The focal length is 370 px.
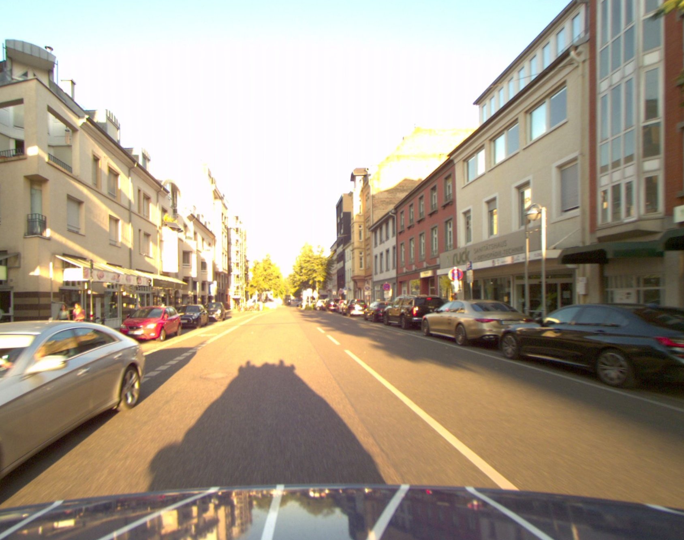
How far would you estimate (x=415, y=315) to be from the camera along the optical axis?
1816 centimetres

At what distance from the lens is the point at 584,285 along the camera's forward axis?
544 inches

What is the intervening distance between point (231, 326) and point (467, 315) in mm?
14901

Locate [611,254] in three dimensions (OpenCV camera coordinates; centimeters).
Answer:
(700, -33, 1128)

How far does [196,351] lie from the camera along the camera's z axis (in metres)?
11.4

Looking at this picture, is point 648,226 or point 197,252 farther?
point 197,252

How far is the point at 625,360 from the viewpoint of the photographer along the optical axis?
678cm

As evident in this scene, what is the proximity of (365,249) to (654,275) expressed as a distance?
123 ft

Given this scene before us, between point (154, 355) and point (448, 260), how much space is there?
1604cm

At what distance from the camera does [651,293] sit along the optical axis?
1360 cm

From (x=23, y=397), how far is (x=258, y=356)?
24.6 ft

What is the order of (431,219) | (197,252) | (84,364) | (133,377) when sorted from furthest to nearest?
(197,252)
(431,219)
(133,377)
(84,364)

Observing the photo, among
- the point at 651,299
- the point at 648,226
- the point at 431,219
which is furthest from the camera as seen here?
the point at 431,219

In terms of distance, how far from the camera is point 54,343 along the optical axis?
141 inches

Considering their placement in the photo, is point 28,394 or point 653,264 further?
point 653,264

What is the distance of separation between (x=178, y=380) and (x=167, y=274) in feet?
78.5

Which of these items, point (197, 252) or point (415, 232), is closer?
point (415, 232)

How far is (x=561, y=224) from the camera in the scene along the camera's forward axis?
600 inches

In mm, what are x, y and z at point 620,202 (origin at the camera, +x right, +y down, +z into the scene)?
(8604, -2061, 13620)

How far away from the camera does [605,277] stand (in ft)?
43.6

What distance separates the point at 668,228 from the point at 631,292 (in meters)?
2.08

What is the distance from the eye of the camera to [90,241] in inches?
660

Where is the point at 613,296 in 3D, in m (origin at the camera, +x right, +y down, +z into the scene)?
(8.31, 0.93, 13.19)
